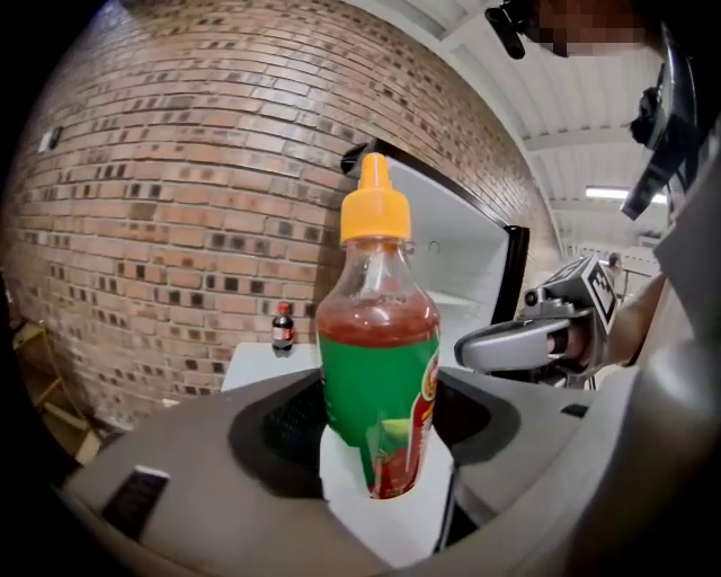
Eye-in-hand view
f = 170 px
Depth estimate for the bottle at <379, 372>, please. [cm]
roughly 6.8 centimetres
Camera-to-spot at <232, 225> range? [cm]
roughly 38.1 centimetres
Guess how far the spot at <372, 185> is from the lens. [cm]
roughly 8.8 centimetres
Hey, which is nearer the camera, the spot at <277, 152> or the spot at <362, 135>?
the spot at <277, 152>
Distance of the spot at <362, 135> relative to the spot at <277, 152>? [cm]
roughly 30.0 centimetres
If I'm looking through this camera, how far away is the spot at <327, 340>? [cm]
roughly 7.9 centimetres
